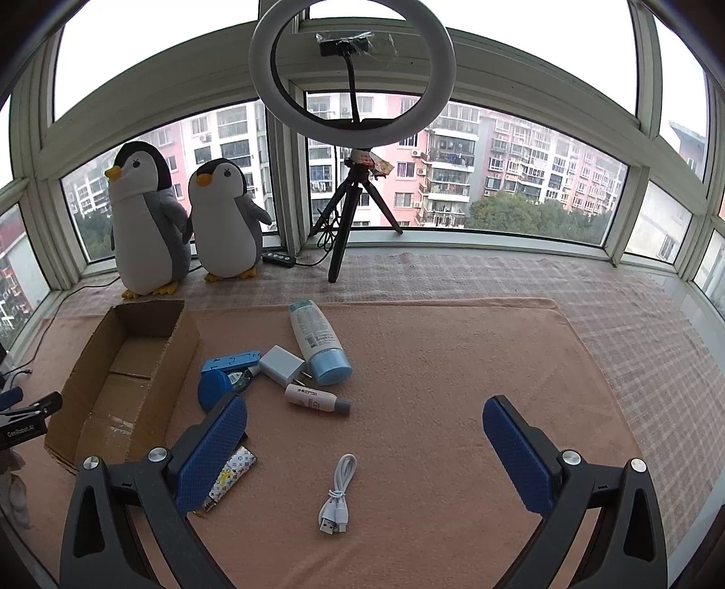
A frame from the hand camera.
the patterned lighter at (228, 476) observed depth	21 cm
the spot at pixel (539, 463) vs the white charger at (280, 364) farther	the white charger at (280, 364)
camera range to the blue cap at (331, 366)	29 cm
the tripod at (351, 76) camera depth	26 cm
d(the patterned lighter at (228, 476), the spot at pixel (275, 472))	5 cm
